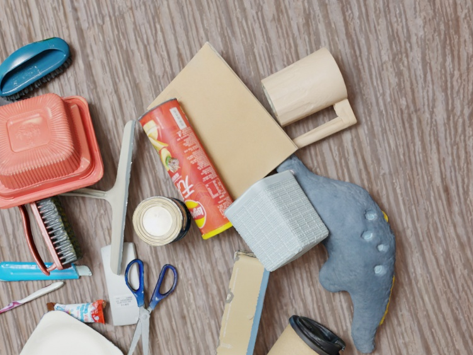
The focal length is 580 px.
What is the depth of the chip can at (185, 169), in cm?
89.3
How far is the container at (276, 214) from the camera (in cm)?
83.1
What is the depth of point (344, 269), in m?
0.821
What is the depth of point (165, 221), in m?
0.853
